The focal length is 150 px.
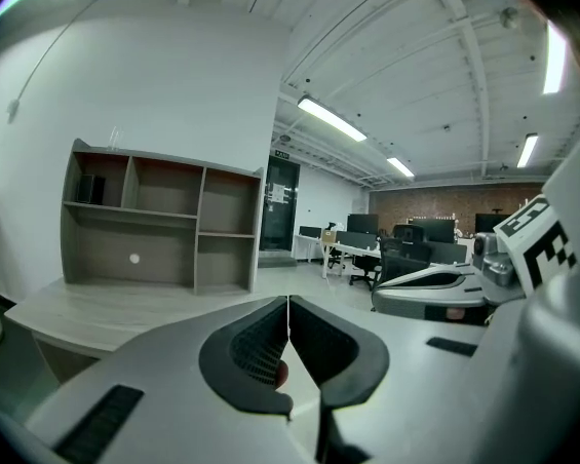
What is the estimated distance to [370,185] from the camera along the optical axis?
5.01 m

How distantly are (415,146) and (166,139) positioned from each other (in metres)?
3.90

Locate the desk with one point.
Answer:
[115,307]

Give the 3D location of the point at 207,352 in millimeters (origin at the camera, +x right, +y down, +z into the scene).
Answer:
(-30, 45, 45)

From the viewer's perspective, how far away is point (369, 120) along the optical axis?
2.06 meters

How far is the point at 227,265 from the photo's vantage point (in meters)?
0.74

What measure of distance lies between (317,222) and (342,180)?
1718mm

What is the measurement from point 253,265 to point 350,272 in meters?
3.28

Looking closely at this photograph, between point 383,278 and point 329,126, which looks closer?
point 383,278

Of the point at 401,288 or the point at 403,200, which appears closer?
the point at 401,288

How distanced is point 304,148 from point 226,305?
12.078 feet

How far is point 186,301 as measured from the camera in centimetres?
51.4

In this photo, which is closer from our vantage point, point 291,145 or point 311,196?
point 291,145

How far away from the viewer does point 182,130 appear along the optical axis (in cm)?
56.3

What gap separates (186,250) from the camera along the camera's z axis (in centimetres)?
63.9

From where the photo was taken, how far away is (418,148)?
8.033 ft

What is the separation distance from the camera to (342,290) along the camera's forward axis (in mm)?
2495

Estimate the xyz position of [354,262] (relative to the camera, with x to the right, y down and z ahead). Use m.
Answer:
(1.212, 0.577, 2.785)
